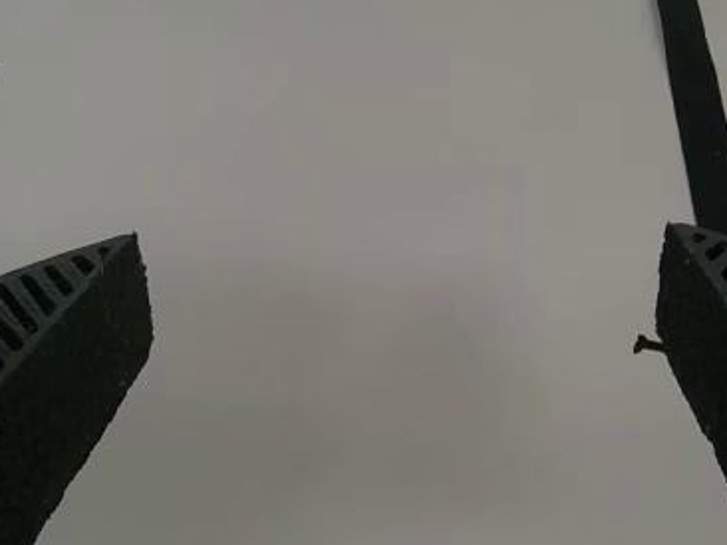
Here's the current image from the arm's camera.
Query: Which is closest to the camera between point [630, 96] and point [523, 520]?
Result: point [523, 520]
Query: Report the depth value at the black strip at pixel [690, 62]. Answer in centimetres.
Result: 39.0 cm
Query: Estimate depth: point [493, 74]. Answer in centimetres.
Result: 39.6 cm
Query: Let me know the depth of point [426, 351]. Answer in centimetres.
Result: 30.5 cm
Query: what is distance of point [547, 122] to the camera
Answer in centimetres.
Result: 37.3 cm
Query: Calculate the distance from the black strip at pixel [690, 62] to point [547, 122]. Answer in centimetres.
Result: 9.1 cm
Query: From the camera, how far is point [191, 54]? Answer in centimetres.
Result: 42.1 cm
